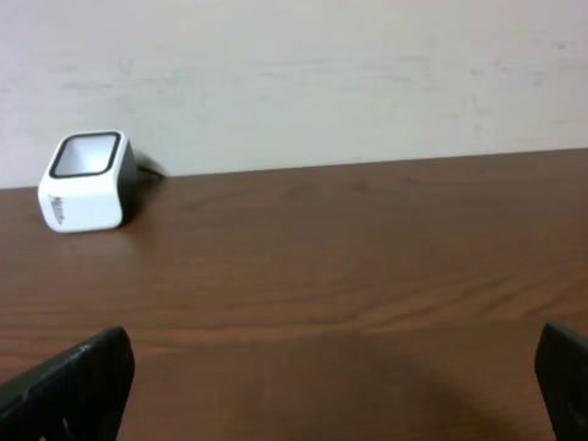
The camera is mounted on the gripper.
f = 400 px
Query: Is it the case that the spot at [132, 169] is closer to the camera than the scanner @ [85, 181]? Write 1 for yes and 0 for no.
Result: 0
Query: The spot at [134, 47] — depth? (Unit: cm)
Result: 52 centimetres
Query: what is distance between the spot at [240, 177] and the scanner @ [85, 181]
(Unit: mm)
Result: 201 millimetres
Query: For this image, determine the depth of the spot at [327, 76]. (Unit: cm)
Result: 54 centimetres
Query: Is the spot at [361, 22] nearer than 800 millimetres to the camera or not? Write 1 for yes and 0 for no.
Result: 1
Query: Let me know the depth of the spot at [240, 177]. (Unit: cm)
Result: 59 centimetres
